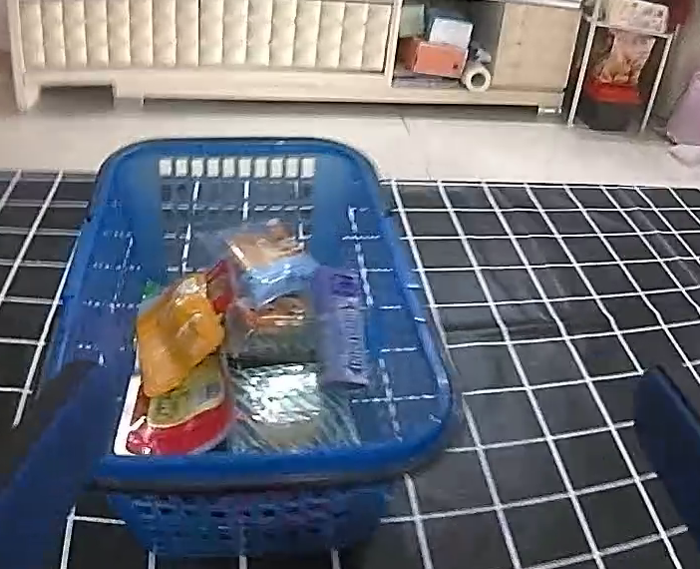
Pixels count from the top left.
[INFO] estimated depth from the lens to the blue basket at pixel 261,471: 22.2 cm
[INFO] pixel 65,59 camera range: 155.2 cm
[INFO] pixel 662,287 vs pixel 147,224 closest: pixel 147,224
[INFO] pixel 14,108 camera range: 163.8 cm
